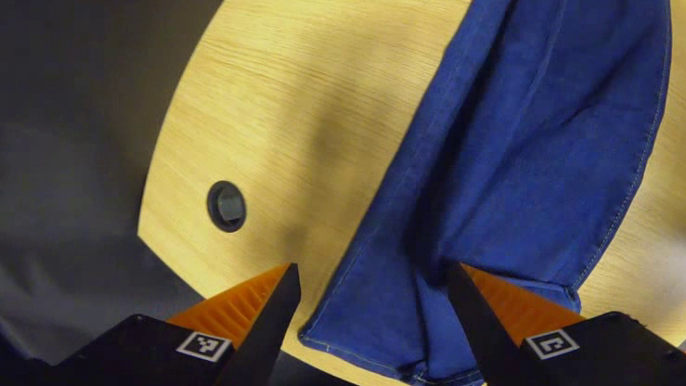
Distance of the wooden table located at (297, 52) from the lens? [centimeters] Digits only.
22.2
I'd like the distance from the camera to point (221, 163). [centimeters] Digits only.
25.9
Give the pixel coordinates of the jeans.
(538, 117)
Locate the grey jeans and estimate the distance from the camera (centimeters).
Not found
